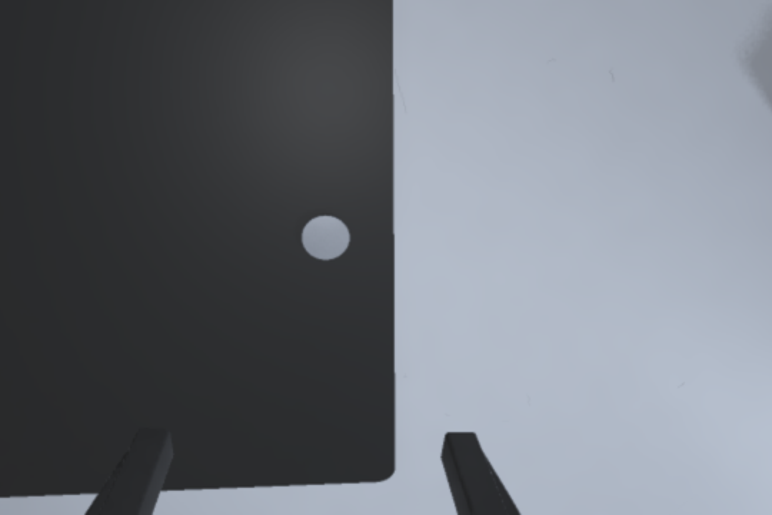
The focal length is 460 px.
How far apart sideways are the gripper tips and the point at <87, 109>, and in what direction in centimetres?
Left: 9.4 centimeters
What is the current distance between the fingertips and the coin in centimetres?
~12.7 centimeters
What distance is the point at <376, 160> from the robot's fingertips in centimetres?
~13.5 centimeters
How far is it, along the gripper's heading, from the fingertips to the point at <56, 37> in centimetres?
~13.1 centimeters
